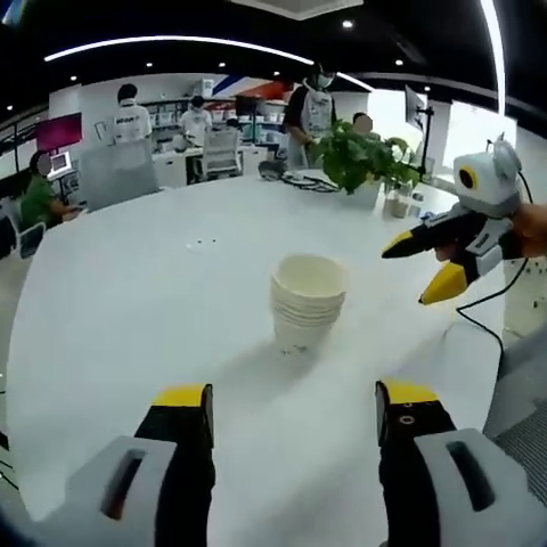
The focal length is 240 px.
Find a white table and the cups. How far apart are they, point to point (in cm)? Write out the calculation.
White table: pixel (127, 308), depth ≈ 32.1 cm
Cups: pixel (308, 301), depth ≈ 20.5 cm
Difference across the image ≈ 28.1 cm
Depth difference = 32.1 - 20.5 = 11.6 cm
Total distance = sqrt(difference across the image^2 + depth difference^2) = sqrt(28.1^2 + 11.6^2) = 30.4 cm
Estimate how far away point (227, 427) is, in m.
0.200
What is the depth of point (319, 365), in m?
0.277
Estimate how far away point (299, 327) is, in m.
0.221
